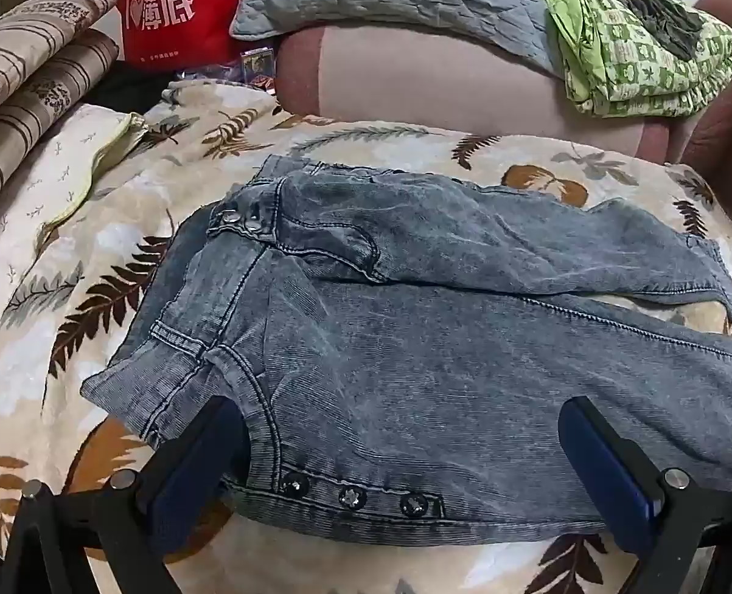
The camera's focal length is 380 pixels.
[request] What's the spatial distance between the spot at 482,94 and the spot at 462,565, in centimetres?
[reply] 64.3 cm
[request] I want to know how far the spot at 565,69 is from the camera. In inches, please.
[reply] 18.7 in
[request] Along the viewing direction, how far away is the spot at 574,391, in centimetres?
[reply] 22.8 cm
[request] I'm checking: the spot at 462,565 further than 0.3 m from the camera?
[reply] no
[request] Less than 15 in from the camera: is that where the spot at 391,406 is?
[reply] yes
